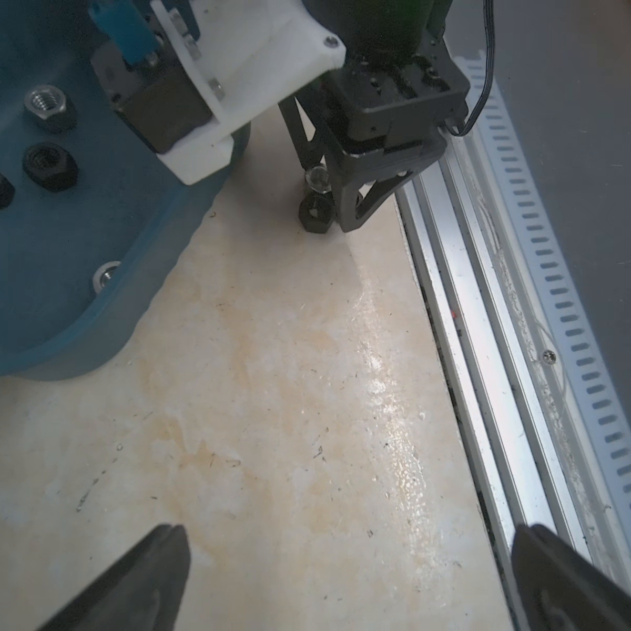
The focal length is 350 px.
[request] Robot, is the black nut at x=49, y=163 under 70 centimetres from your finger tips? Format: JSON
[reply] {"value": true}
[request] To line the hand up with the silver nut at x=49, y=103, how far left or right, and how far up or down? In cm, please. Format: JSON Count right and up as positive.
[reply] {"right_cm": -19.1, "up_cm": 11.0}
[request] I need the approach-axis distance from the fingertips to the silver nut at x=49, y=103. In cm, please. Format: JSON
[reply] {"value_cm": 21.0}
